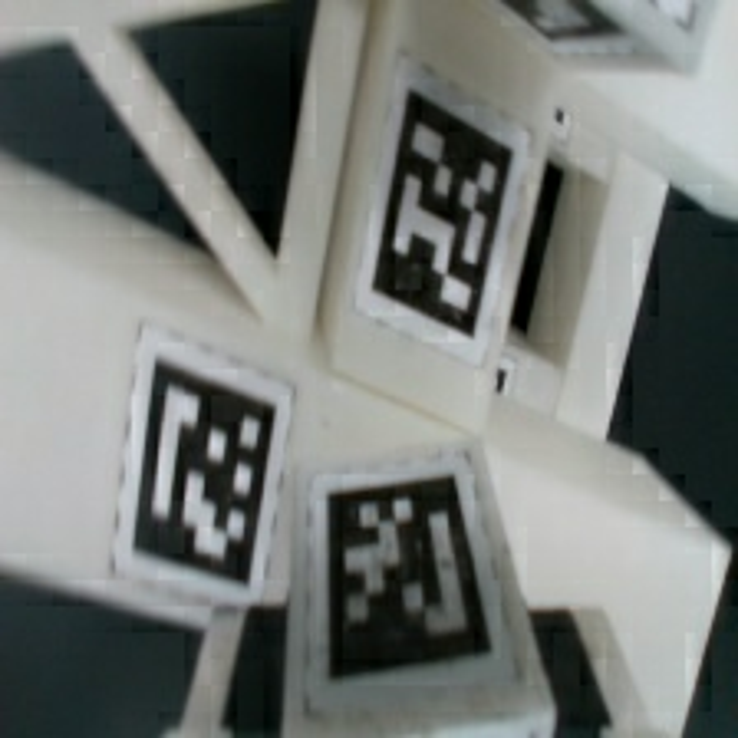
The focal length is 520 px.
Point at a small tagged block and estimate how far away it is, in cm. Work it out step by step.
Position in the image: (205, 446)
Edges: (127, 456), (276, 480)
Apparent span = √((276 - 127)² + (480 - 456)²) = 151 px
Real span ≈ 2.4 cm
Distance from the camera = focal length × real span / apparent span = 520 × 2.4 / 151 = 8.3 cm
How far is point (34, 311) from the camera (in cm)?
7.7
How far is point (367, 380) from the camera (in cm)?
8.9
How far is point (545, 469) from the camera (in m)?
0.10
